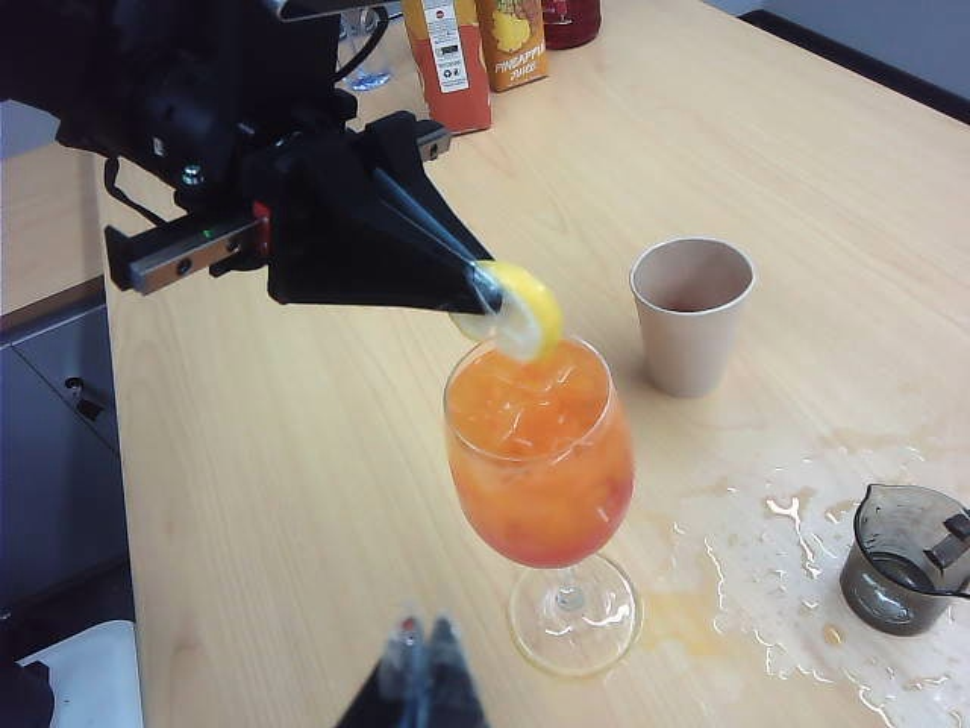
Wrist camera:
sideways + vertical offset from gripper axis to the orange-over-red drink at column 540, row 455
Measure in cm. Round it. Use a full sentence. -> To center the orange-over-red drink at column 540, row 455 on the tool axis, the gripper moves 2 cm to the right and 7 cm down.
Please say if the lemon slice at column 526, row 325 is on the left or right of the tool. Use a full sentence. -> Relative to the gripper, the lemon slice at column 526, row 325 is on the right.
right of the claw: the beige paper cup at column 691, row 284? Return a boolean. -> true
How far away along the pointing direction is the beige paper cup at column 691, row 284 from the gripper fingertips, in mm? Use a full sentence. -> Along the tool axis, the beige paper cup at column 691, row 284 sits beyond the tool tip by 378 mm.
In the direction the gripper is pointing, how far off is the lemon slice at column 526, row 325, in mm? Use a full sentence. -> Moving straight along its axis, the tool tip reaches the level of the lemon slice at column 526, row 325 after 156 mm.
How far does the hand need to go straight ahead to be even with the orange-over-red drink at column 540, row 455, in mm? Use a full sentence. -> Only counting the approach direction, the orange-over-red drink at column 540, row 455 is forward of the fingertip plane by 126 mm.
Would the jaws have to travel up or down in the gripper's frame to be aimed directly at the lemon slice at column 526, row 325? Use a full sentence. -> In the gripper frame, pointing straight at the lemon slice at column 526, row 325 requires the gripper to move down.
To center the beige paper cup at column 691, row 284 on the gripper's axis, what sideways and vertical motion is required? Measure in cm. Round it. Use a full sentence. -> The in-plane displacement from the gripper axis to the beige paper cup at column 691, row 284 amounts to 14 cm to the right and 12 cm down.
